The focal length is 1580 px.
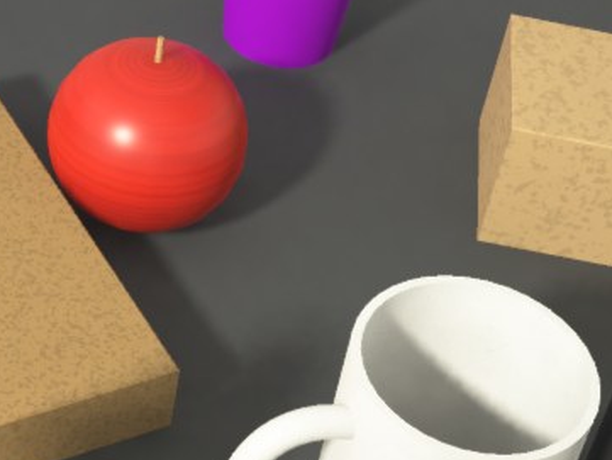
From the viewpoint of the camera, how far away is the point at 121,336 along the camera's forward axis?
538 millimetres

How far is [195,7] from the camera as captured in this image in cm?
74.8

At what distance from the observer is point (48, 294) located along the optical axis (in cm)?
54.7

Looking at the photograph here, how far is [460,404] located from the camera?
52.7 cm

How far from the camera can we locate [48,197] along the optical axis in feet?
1.919

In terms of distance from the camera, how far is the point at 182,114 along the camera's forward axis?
1.896ft
